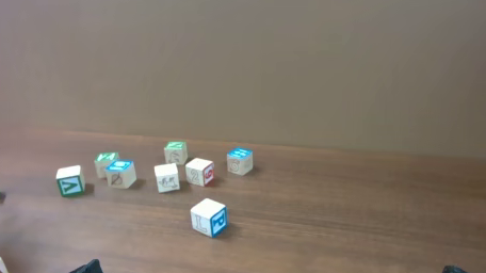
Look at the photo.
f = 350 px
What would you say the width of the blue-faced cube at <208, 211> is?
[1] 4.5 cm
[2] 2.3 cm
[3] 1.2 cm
[1] 4.5 cm
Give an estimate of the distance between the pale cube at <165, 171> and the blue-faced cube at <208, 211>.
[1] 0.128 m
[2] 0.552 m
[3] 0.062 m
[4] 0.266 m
[1] 0.128 m
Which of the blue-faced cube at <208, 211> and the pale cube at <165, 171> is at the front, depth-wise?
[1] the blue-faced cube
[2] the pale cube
[1] the blue-faced cube
